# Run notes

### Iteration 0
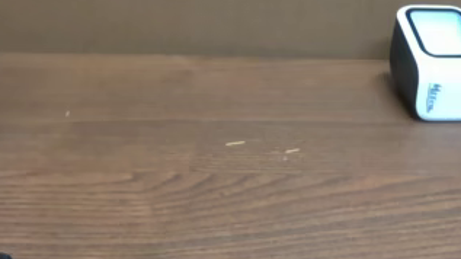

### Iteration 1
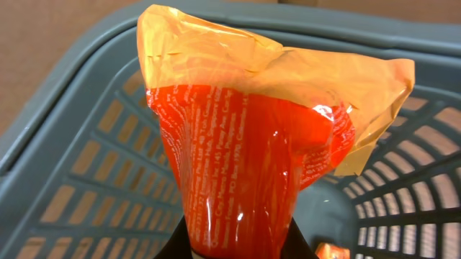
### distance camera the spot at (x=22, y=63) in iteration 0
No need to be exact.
It's about 59 cm away.

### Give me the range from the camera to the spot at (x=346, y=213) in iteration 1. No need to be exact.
Looks like 32 cm.

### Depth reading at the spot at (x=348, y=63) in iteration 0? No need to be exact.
Close to 60 cm.

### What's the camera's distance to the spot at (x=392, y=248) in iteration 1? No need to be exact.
The depth is 22 cm.

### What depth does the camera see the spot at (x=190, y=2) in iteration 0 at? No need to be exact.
I'd say 59 cm.

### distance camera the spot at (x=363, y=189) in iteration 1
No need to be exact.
Its depth is about 27 cm.

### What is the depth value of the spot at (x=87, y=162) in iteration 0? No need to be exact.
Roughly 42 cm from the viewpoint.

